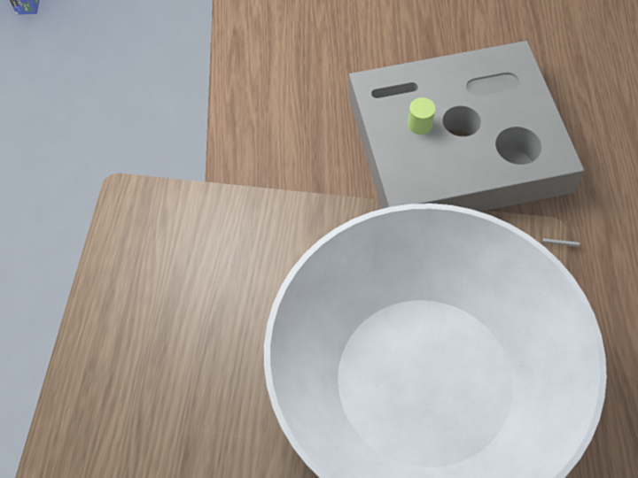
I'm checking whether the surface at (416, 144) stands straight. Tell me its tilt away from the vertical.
90°

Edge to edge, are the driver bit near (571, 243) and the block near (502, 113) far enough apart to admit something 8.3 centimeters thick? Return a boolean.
false

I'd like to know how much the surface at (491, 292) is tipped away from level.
49°

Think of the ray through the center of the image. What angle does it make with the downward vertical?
28°

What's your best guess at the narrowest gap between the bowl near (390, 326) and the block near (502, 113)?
3.0 centimeters

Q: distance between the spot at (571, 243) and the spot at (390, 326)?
17.2 centimeters

